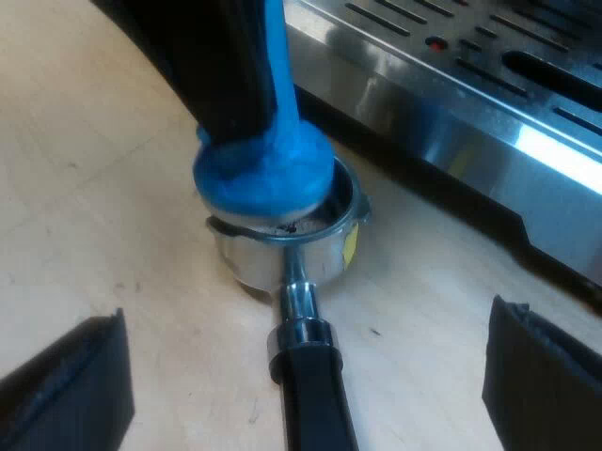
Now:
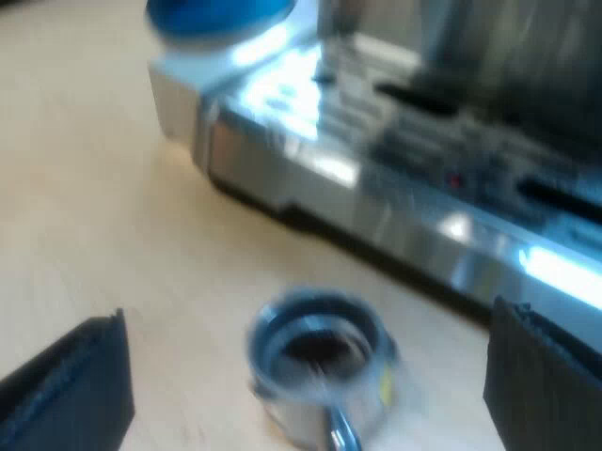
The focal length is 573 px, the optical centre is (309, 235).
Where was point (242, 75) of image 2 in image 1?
out of view
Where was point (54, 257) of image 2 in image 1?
out of view
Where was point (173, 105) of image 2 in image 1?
out of view
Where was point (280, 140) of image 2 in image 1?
out of view
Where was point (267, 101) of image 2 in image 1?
out of view
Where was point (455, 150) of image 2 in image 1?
[441, 18]
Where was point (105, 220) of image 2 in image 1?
[45, 71]
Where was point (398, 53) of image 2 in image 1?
out of view
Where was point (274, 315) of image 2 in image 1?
hidden
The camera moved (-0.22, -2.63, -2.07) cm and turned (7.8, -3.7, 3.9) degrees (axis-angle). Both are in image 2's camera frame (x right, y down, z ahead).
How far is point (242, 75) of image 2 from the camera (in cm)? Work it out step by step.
In image 1: out of view, so can't triangulate
Depth ≈ 37.9 cm
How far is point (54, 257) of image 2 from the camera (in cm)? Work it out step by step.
In image 1: out of view, so can't triangulate
Depth ≈ 33.2 cm
